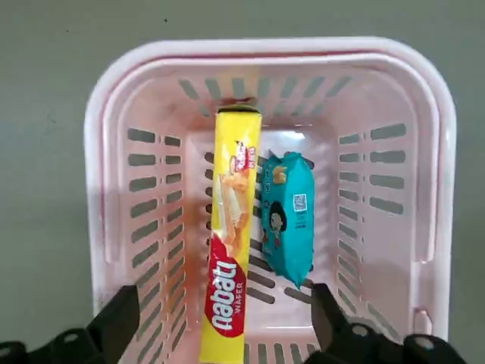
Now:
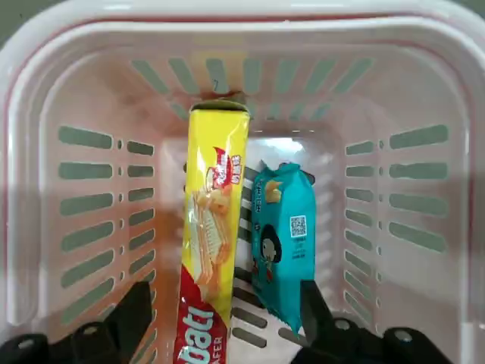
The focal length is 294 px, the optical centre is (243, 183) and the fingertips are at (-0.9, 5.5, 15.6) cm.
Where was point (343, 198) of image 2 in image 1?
[337, 180]
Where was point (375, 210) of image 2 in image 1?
[360, 188]
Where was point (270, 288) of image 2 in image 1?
[277, 252]
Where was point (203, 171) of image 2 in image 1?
[227, 158]
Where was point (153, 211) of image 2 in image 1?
[181, 192]
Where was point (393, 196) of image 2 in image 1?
[372, 176]
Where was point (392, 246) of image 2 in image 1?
[372, 215]
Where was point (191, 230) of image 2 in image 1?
[218, 203]
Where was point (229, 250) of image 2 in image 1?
[247, 218]
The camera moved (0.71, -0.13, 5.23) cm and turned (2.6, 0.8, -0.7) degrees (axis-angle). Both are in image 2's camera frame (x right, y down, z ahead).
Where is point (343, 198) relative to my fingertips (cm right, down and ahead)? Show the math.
Match in image 1: (337, 180)
Lens distortion: small, but the shift is too small to rely on once the turn is undone
Estimated depth ≈ 23.9 cm
Right of the camera = (x − centre x) × depth / focal length = (343 − 243) × 23.9 / 294 = 8.1 cm
Down from the camera = (y − centre y) × depth / focal length = (198 − 183) × 23.9 / 294 = 1.2 cm
Offset = (right, down, depth) − fingertips = (8.1, 1.2, 23.9) − (-0.9, 5.5, 15.6) = (9.0, -4.3, 8.3) cm
Between the fingers? no
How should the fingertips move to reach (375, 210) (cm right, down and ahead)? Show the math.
Match in image 1: (360, 188)
Lens distortion: small
With the camera's turn undone = (360, 188) rotated by (-2.6, -0.8, 0.7) degrees = (355, 203)
Shift in x = 355 − 375 = -20 px
Pixels from centre = 355 − 243 = 112 px
Depth = (focal length × move right − pixels from centre × move ahead) / shift = (294 × 0.71 − 112 × 5.23) / (-20) = (208.74 − 585.76) / (-20) = -377.02 / (-20) = 18.9 cm
Right of the camera = (x − centre x) × depth / focal length = (375 − 243) × 18.9 / 294 = 8.5 cm
Down from the camera = (y − centre y) × depth / focal length = (210 − 183) × 18.9 / 294 = 1.7 cm
Offset = (right, down, depth) − fingertips = (8.5, 1.7, 18.9) − (-0.9, 5.5, 15.6) = (9.4, -3.8, 3.3) cm
Between the fingers? no
